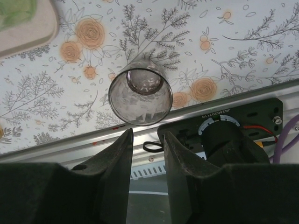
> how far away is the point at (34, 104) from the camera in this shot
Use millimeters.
311 millimeters
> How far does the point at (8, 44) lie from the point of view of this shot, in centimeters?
25.8 centimeters
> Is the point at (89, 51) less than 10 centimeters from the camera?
no
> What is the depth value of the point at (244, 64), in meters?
0.258 meters
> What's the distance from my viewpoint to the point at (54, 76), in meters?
0.283 meters
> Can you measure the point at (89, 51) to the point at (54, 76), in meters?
0.072 meters
